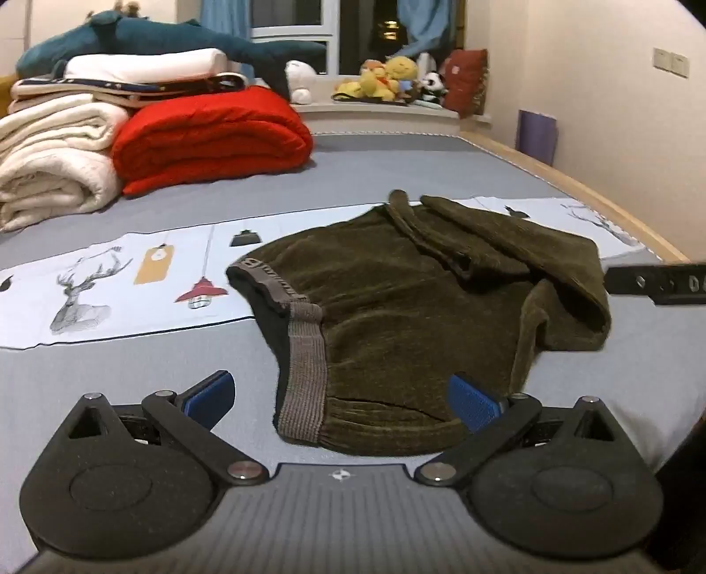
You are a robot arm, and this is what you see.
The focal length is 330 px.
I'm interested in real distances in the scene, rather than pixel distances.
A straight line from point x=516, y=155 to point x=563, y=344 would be 95.2 centimeters long.
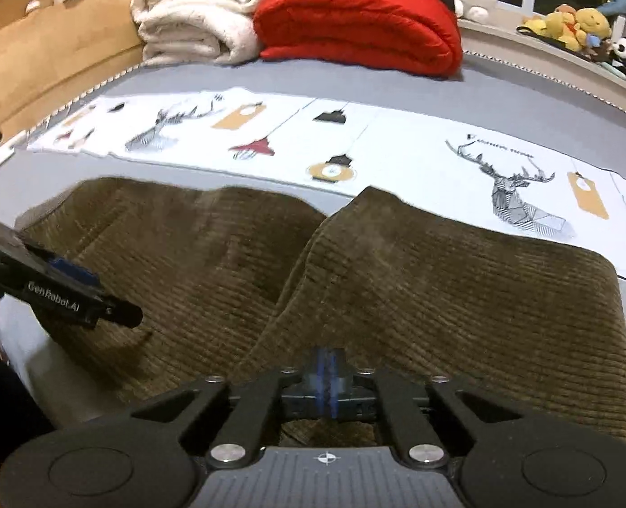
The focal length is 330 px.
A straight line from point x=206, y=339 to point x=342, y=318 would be 10.6 centimeters long.
